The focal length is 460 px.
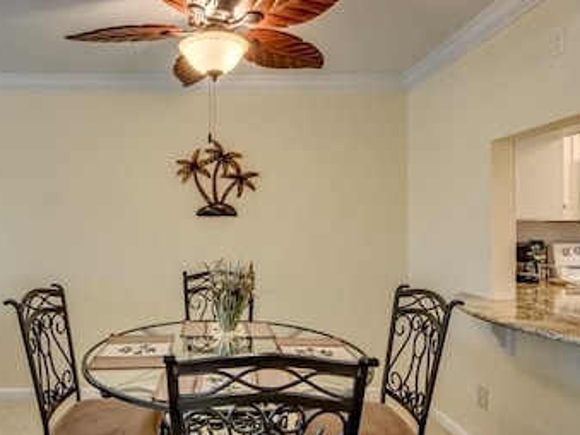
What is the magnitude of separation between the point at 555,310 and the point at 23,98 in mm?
3701

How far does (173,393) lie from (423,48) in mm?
2864

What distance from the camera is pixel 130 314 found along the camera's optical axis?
340 cm

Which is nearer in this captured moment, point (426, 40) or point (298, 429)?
point (298, 429)

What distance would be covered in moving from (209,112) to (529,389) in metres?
2.71

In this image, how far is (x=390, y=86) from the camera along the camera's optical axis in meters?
3.77

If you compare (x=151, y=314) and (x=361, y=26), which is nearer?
(x=361, y=26)

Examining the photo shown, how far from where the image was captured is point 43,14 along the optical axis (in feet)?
7.83

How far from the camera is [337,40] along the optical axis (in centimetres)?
300

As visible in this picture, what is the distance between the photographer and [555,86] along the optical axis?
7.72 feet

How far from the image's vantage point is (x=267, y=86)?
362 centimetres

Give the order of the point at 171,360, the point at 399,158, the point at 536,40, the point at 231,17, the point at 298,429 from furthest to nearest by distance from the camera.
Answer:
the point at 399,158 → the point at 536,40 → the point at 231,17 → the point at 298,429 → the point at 171,360

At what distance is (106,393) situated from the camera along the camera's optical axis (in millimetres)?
1568

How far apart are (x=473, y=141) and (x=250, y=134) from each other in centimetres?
154

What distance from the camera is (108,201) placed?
3415 mm

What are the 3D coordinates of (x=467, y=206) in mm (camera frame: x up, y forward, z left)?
(58, 3022, -1049)

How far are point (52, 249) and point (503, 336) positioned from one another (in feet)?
10.1

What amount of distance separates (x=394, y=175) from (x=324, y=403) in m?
2.84

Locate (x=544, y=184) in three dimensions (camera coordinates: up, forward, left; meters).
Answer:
(0.21, 3.37, -1.64)

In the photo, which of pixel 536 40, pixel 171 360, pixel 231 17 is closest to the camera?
pixel 171 360

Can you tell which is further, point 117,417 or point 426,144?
point 426,144

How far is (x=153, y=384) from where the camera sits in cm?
167

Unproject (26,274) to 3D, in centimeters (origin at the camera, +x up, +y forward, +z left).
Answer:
(-44, 328, 205)
